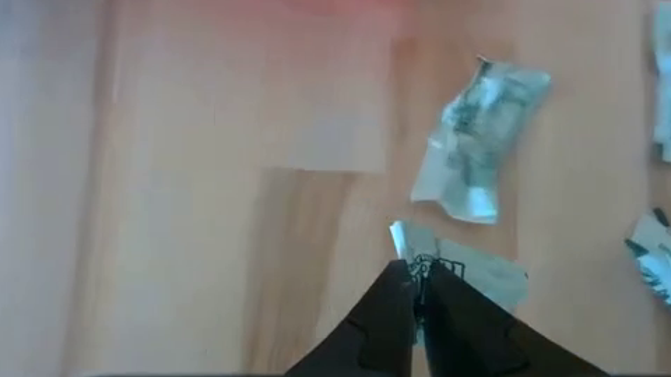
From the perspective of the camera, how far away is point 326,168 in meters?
0.152

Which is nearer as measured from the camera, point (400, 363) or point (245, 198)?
point (400, 363)

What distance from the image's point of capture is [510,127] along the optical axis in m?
0.143

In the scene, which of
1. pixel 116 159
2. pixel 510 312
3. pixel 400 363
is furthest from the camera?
pixel 116 159

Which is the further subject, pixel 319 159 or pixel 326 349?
pixel 319 159

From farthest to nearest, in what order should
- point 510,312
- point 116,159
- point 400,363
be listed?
point 116,159 → point 510,312 → point 400,363

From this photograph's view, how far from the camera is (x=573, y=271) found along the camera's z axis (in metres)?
0.137

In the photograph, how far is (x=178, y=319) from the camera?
0.148m

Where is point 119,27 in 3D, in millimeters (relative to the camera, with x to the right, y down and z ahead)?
(-76, -57, 169)

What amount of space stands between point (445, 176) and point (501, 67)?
0.042 metres

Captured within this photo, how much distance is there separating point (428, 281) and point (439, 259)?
50 mm

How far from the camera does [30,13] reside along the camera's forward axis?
6.82 inches

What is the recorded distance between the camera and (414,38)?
0.157 m

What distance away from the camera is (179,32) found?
0.166 meters

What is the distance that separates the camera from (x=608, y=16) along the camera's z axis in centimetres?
15.1

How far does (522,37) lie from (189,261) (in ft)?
0.445

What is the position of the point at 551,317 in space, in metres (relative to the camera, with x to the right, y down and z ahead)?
(0.068, 0.041, 0.135)

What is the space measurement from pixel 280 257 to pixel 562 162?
0.098 meters

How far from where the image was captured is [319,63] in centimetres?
15.9

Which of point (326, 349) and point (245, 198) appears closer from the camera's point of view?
point (326, 349)

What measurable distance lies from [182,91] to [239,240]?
0.184 feet

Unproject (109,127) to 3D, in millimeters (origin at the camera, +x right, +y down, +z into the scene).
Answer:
(-77, -21, 162)

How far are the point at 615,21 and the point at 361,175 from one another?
104 millimetres
